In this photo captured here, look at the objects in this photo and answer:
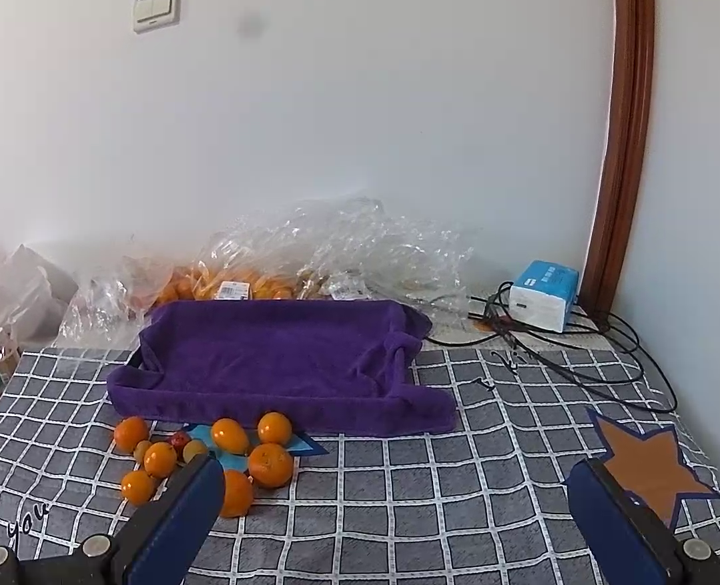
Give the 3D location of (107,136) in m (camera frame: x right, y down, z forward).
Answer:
(-0.467, -0.299, 0.616)

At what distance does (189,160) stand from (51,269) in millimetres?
429

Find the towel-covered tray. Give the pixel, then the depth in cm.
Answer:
(281, 356), 50.5 cm

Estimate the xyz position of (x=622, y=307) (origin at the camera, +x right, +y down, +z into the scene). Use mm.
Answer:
(472, 15, 636)

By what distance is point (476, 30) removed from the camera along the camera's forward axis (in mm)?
547

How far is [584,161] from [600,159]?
34mm

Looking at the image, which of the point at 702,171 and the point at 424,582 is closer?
the point at 424,582

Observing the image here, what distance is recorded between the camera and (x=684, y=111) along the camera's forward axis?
1.406ft

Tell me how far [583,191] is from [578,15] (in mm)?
334

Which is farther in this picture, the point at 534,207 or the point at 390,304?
the point at 534,207

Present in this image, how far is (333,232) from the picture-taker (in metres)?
0.660

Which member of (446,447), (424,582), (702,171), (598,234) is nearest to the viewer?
(424,582)

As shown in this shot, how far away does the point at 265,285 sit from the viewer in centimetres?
62.9

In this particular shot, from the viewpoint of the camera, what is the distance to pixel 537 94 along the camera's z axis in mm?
585

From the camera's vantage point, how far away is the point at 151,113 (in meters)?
0.605

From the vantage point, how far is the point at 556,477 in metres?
0.322

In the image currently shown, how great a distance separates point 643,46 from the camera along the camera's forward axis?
0.478 metres

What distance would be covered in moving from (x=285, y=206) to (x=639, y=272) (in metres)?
0.611
